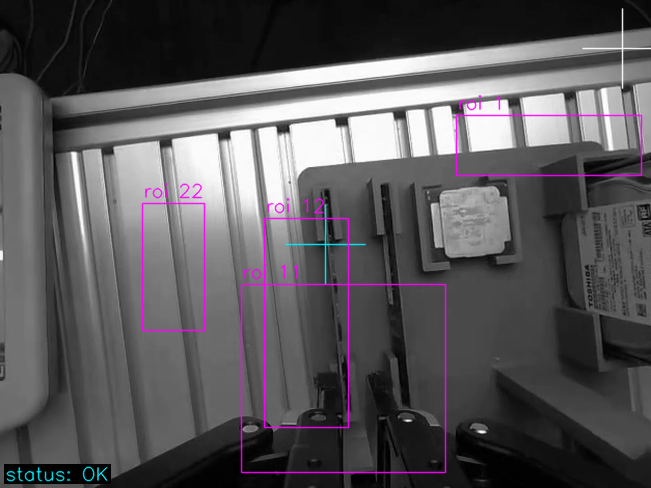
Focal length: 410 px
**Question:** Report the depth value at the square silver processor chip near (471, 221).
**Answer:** 26 cm.

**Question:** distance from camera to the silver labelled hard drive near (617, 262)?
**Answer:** 22 cm or so.

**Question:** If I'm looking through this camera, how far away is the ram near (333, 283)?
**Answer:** The ram near (333, 283) sits about 25 cm away.

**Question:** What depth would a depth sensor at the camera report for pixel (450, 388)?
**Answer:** 27 cm.

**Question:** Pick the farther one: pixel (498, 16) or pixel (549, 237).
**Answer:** The more distant is pixel (498, 16).

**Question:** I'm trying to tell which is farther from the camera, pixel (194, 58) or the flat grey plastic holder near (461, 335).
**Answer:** Pixel (194, 58) is the more distant one.

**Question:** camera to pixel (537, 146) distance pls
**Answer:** About 27 cm.

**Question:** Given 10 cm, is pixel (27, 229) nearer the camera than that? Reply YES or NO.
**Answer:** NO

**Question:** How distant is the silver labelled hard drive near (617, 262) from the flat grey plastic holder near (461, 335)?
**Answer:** Just about 10 cm.

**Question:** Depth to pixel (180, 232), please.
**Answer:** It's 28 cm away.

